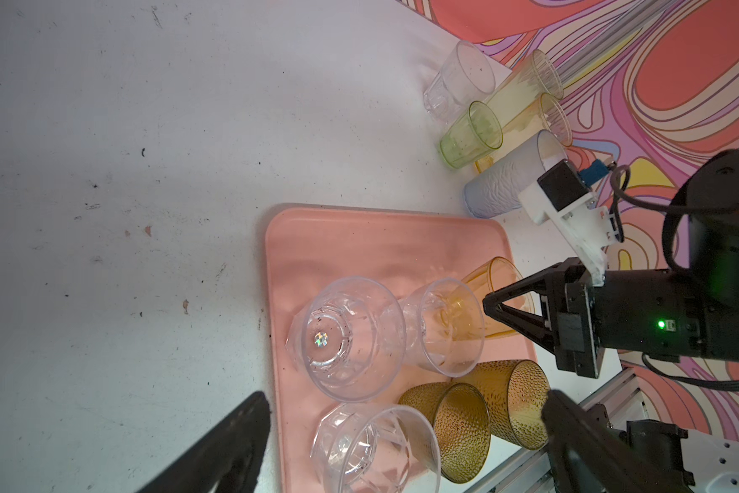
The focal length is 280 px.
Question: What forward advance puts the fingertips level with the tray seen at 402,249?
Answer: The tray seen at 402,249 is 25.8 centimeters ahead.

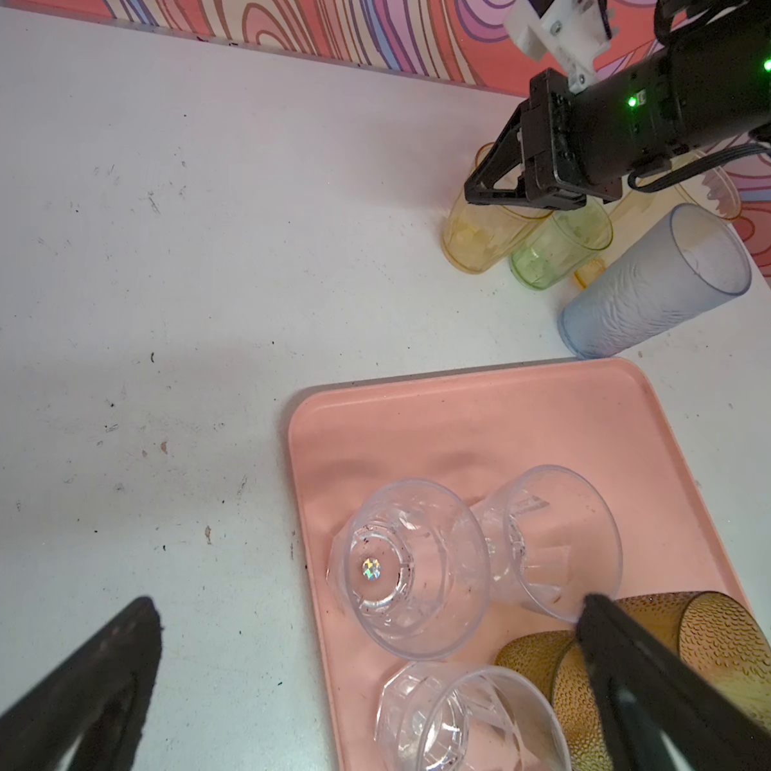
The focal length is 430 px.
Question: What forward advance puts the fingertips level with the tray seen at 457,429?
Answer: The tray seen at 457,429 is 24.8 centimeters ahead.

